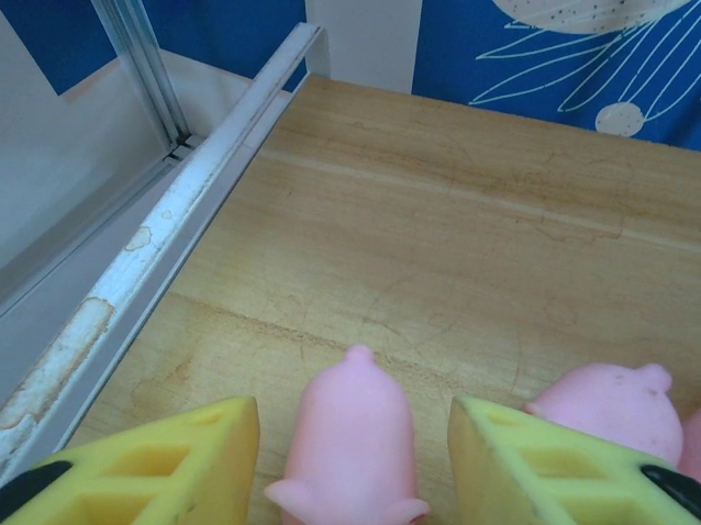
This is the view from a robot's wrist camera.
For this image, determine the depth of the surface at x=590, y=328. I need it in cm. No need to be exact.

Approx. 13 cm.

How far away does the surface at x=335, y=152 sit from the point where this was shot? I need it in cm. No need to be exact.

Approx. 17 cm.

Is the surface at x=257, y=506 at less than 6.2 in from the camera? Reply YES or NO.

YES.

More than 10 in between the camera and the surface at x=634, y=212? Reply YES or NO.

NO.

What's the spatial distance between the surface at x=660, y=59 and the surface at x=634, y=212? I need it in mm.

Approx. 243 mm.

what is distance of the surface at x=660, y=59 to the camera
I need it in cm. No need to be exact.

Approx. 32 cm.

